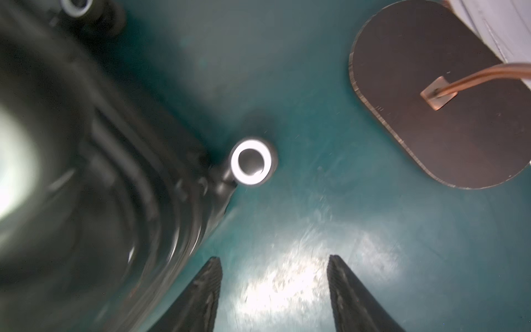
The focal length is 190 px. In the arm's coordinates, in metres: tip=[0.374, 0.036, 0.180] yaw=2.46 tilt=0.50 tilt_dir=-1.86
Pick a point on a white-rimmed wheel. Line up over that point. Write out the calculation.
White-rimmed wheel: pixel (251, 162)
Where the gripper would land: (292, 203)
Gap right in the picture ≈ -0.046 m
Gap up in the picture ≈ 0.053 m
Picture right, in the arm's axes = (cos(yaw), sin(yaw)) = (cos(2.46), sin(2.46)) = (-0.777, 0.630)
Picture up, in the arm's axes = (-sin(yaw), cos(yaw)) = (-0.630, -0.777)
Move = gap right × picture right + gap up × picture up = -0.046 × (-0.777, 0.630) + 0.053 × (-0.630, -0.777) = (0.002, -0.070) m
Goal = tip + move = (0.374, 0.036) + (0.002, -0.070) = (0.376, -0.034) m
Distance to move = √(0.002² + (-0.070)²) = 0.070 m
Lined up before the move (within 0.02 m)? 0.070 ≥ 0.02, so no
